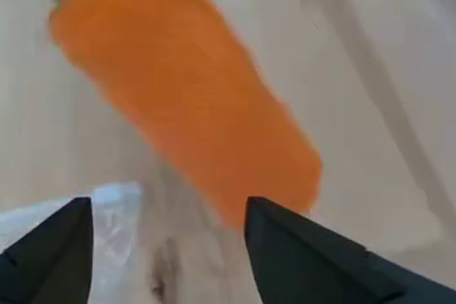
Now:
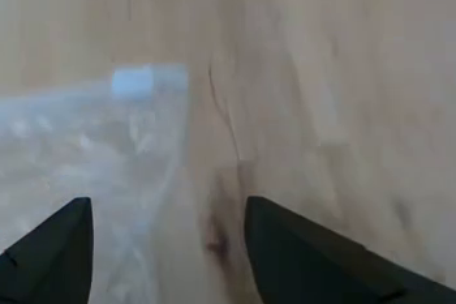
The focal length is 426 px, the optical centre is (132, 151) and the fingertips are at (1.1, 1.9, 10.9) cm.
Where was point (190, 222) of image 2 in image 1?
[142, 275]
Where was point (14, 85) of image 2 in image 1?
[28, 194]
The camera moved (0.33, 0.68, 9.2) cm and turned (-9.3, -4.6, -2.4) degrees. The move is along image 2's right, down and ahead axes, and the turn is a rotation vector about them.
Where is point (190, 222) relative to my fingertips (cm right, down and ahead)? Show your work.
In image 1: (142, 275)
Lens distortion: small
Without the rotation = (142, 275) rotated by (9.3, 4.6, 2.4) degrees = (172, 204)
Shift in x = 172 - 190 = -18 px
Pixels from centre = 172 - 132 = 40 px
Depth = (focal length × move right - pixels from centre × move ahead) / shift = (426 × 0.33 - 40 × 9.2) / (-18) = (140.58 - 368) / (-18) = -227.42 / (-18) = 12.6 cm
Right of the camera = (x - centre x) × depth / focal length = (190 - 132) × 12.6 / 426 = 1.7 cm
Down from the camera = (y - centre y) × depth / focal length = (222 - 151) × 12.6 / 426 = 2.1 cm
Offset = (right, down, depth) - fingertips = (1.7, 2.1, 12.6) - (1.1, 1.9, 10.9) = (0.6, 0.2, 1.7) cm
Would the fingertips close on that exact spot? maybe
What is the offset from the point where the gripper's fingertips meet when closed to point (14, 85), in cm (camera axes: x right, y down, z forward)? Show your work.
In image 1: (28, 194)
Lens distortion: small
Without the rotation = (28, 194) rotated by (9.3, 4.6, 2.4) degrees = (64, 121)
Shift in x = 64 - 14 = 50 px
Pixels from centre = 64 - 132 = -68 px
Depth = (focal length × move right - pixels from centre × move ahead) / shift = (426 × 0.33 - (-68) × 9.2) / 50 = (140.58 - (-625.6)) / 50 = 766.18 / 50 = 15.3 cm
Right of the camera = (x - centre x) × depth / focal length = (14 - 132) × 15.3 / 426 = -4.2 cm
Down from the camera = (y - centre y) × depth / focal length = (85 - 151) × 15.3 / 426 = -2.4 cm
Offset = (right, down, depth) - fingertips = (-4.2, -2.4, 15.3) - (1.1, 1.9, 10.9) = (-5.3, -4.3, 4.4) cm
Would the fingertips close on that exact spot? no
